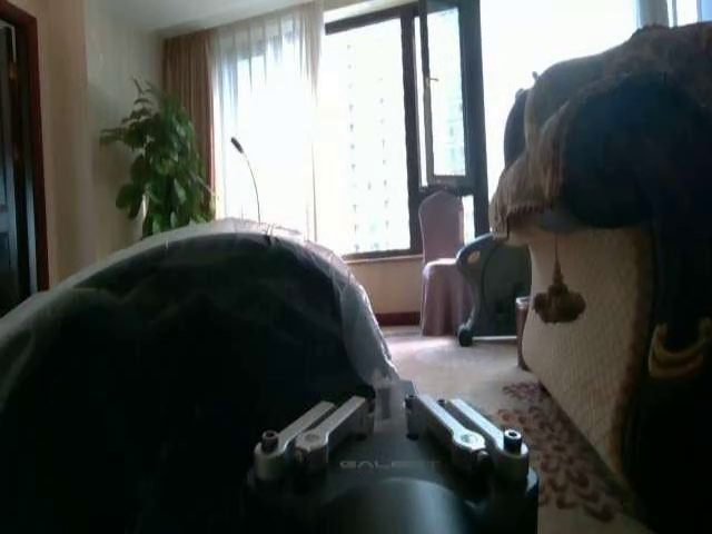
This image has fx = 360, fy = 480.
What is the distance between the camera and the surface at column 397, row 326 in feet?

10.2

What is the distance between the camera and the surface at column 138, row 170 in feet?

9.0

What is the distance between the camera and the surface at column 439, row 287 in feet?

8.7

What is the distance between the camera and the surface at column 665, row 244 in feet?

2.1

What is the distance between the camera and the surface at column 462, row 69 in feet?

10.7

